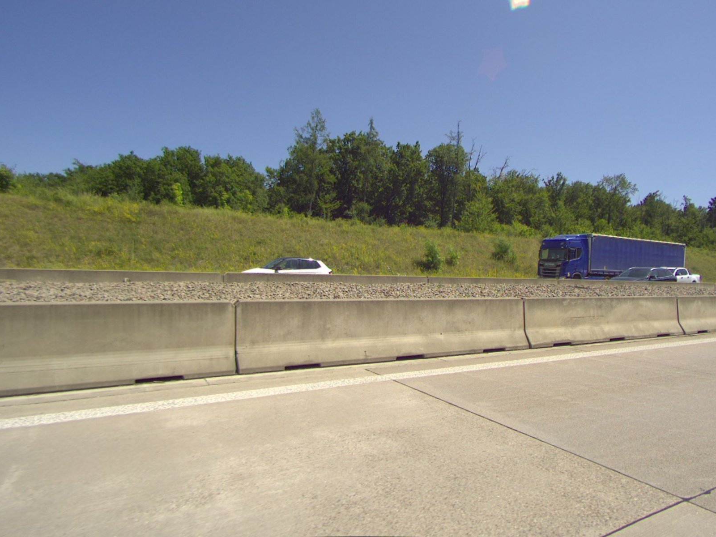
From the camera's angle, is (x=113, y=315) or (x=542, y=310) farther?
(x=542, y=310)

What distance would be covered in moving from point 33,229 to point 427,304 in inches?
1105

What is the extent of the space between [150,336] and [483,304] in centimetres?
606

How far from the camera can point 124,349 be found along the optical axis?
5.79m

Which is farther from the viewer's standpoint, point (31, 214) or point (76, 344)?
point (31, 214)

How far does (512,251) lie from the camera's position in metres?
46.1

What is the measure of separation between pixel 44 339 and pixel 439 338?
5968mm

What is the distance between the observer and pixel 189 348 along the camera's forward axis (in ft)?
20.2

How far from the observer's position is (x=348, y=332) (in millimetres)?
7350

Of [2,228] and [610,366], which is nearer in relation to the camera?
[610,366]

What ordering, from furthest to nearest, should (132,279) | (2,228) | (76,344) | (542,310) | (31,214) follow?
1. (31,214)
2. (2,228)
3. (542,310)
4. (132,279)
5. (76,344)

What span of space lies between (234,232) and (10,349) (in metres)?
29.1

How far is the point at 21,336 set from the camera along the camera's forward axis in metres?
5.30

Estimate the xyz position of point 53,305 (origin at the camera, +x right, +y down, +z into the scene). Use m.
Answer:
(-3.68, 0.44, 5.42)

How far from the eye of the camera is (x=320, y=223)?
130 feet

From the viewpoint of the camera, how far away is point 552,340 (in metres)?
9.58

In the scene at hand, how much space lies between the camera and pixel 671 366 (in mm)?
7067

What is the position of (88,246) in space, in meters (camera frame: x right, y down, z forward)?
(-16.49, -1.28, 27.37)

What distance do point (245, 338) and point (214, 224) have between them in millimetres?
29147

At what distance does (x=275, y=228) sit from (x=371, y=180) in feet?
141

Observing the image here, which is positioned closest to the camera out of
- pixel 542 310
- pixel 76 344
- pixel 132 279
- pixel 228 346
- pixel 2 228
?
pixel 76 344

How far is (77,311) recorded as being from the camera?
557 cm

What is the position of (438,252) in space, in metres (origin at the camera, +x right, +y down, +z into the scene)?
(7.13, -1.40, 38.83)
